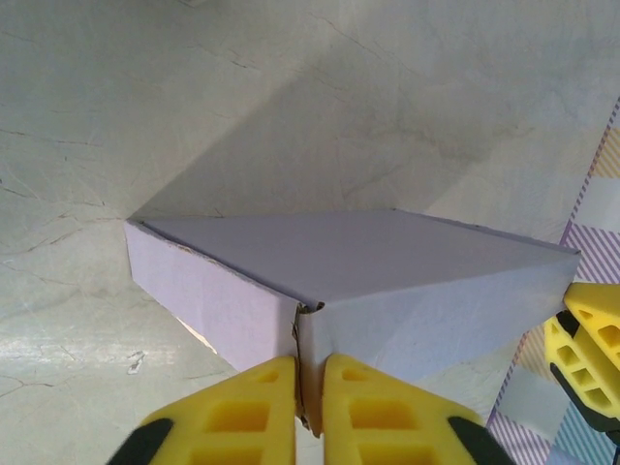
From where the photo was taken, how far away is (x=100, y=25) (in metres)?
0.151

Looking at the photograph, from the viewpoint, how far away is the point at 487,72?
324 millimetres

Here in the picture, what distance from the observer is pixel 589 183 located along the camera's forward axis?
56.9cm

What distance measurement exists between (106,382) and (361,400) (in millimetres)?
172

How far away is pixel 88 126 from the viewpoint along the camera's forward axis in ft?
0.517

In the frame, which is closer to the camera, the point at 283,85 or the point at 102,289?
the point at 102,289

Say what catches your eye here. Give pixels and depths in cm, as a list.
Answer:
- box (387, 264): 13.2 cm

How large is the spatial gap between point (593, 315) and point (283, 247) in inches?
6.48

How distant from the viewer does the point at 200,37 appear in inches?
6.88

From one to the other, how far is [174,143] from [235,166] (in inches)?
1.36

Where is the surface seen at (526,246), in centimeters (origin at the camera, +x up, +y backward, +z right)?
(-0.7, -19.8, 11.7)

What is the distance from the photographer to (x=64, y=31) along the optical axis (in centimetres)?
14.4

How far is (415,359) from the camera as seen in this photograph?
0.124 m

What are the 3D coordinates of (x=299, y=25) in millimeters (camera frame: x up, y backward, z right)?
(112, -204, -2)

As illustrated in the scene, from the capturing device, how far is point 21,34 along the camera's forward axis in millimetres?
137

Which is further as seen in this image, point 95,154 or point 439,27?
point 439,27

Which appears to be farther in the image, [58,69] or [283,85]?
[283,85]

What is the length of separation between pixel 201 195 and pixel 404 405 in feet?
0.511
